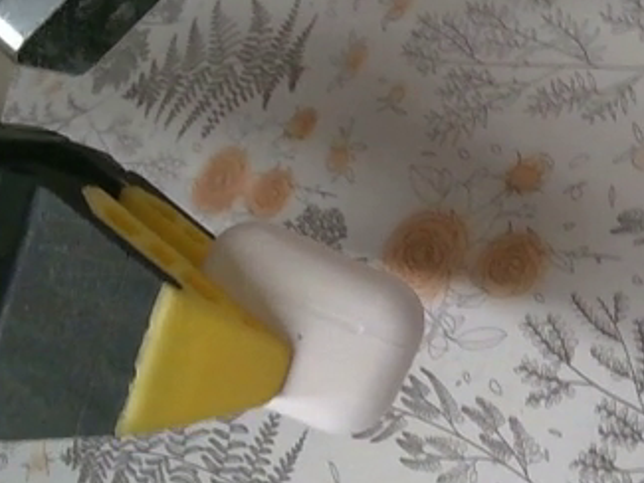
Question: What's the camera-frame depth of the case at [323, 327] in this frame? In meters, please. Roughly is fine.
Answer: approx. 0.19 m

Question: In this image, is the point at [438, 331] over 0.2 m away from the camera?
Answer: yes

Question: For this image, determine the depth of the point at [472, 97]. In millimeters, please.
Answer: approx. 339 mm

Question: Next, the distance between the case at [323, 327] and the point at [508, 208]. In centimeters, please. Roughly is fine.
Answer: approx. 14 cm

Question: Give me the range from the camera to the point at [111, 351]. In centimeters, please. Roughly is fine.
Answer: approx. 17 cm

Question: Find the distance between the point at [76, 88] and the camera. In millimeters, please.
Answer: approx. 574 mm

